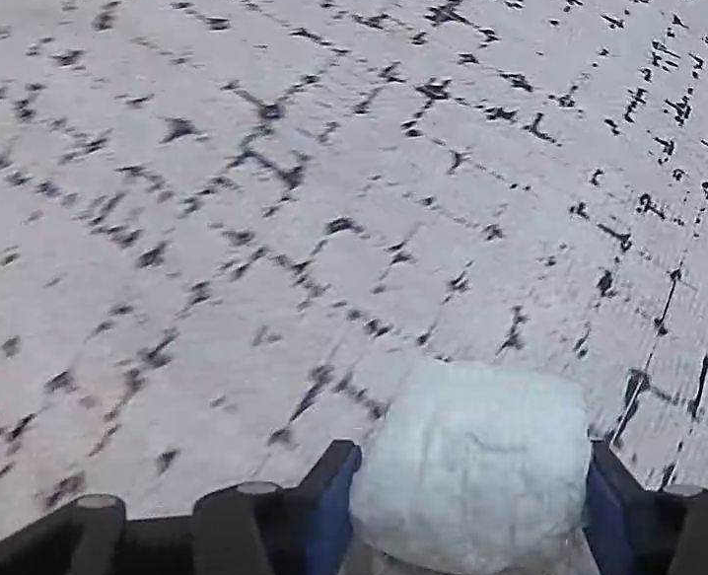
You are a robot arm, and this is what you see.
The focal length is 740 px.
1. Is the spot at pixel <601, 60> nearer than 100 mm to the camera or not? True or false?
false
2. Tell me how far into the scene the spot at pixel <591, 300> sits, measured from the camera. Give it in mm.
around 205 mm
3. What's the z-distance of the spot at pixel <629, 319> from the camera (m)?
around 0.203 m
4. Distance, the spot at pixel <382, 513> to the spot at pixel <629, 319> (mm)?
around 109 mm
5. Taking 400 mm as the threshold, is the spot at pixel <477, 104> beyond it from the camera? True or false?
false
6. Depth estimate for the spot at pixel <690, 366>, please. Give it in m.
around 0.196 m
